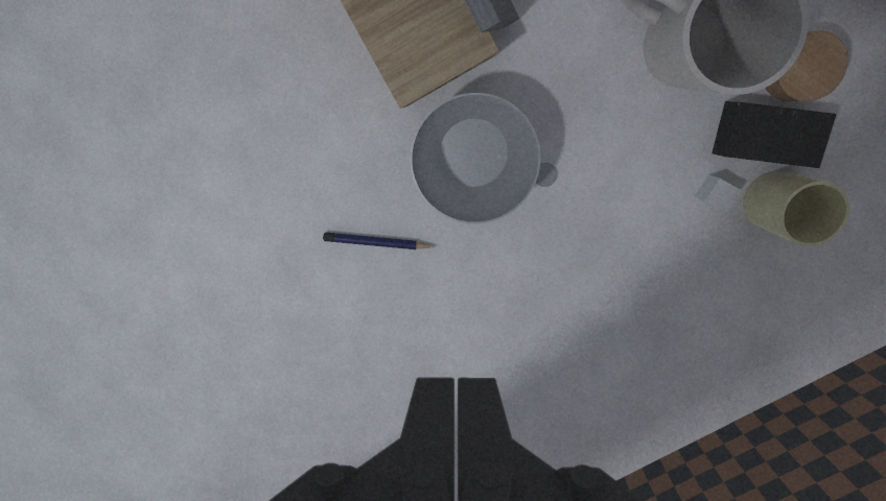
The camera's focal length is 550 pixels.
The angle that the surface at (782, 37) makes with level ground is 88 deg.
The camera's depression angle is 74 deg.
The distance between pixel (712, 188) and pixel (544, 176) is 13 centimeters.
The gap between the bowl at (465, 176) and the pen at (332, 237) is 5 centimeters.
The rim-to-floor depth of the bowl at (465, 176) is 5 centimeters.
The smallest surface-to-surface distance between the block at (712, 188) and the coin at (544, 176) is 12 centimeters.
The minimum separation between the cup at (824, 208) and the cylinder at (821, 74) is 6 centimeters.
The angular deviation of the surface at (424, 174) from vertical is 20 deg.
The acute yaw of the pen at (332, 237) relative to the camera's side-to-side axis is 5 deg.
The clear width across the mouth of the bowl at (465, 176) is 9 centimeters.
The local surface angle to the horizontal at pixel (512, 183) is 63 deg.
